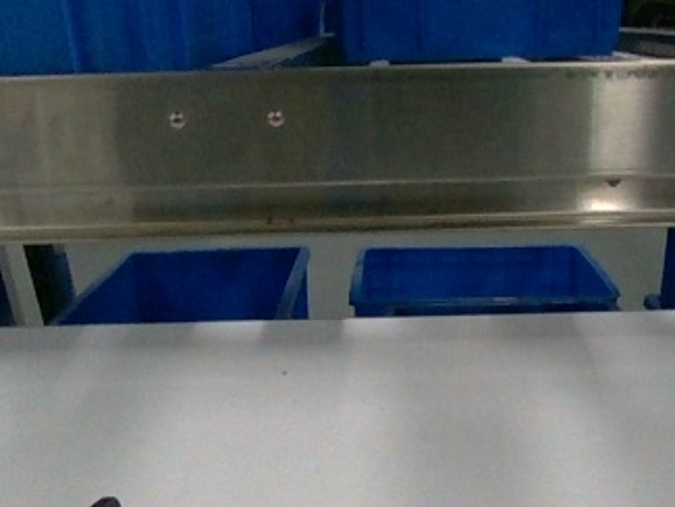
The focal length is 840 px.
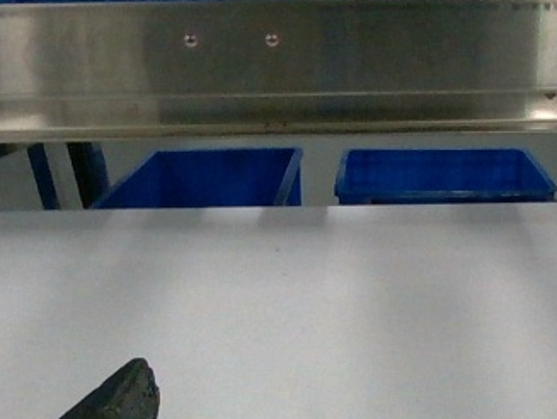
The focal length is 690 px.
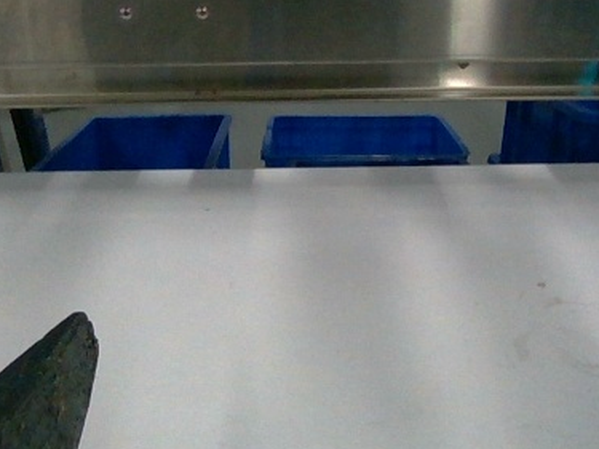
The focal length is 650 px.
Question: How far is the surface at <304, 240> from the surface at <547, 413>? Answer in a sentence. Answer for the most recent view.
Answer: The distance is about 21.3cm.

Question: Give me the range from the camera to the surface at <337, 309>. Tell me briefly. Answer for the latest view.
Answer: 43.0cm, roughly.

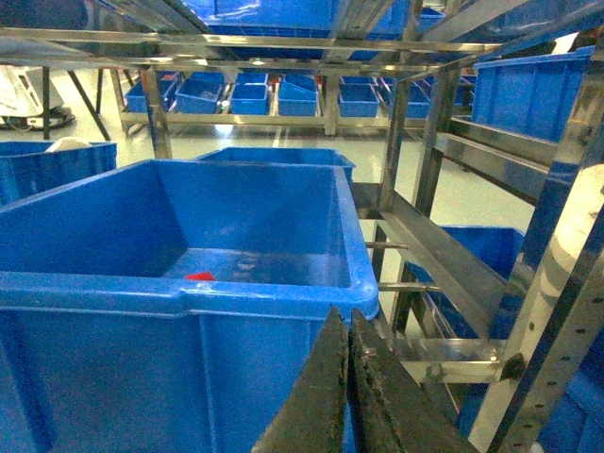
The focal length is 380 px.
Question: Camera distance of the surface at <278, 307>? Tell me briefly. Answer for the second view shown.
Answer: Depth: 47.6cm.

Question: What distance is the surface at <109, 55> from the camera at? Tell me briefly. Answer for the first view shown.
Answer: About 51.5cm from the camera.

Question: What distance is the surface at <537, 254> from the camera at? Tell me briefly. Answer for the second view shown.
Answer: Depth: 50.3cm.

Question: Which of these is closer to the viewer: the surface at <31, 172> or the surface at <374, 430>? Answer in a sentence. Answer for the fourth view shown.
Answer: The surface at <374, 430> is closest.

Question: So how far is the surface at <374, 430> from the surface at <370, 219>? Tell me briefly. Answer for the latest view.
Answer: approx 108.9cm

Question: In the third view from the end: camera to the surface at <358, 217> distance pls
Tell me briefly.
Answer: Roughly 57.4cm from the viewpoint.

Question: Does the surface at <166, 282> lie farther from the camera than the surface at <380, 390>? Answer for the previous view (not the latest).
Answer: yes

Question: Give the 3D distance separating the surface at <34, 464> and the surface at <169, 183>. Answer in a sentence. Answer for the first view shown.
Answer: That's roughly 17.9cm.

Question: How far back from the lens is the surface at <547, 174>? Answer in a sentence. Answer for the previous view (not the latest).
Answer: The surface at <547, 174> sits about 57.6cm away.

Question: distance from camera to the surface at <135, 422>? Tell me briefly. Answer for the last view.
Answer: Around 27.6cm.

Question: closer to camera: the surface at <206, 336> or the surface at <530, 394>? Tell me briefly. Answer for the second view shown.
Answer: Should be the surface at <530, 394>.

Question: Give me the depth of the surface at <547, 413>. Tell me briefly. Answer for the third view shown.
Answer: Roughly 35.5cm from the viewpoint.

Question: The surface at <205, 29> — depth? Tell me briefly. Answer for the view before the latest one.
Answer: About 48.6cm from the camera.

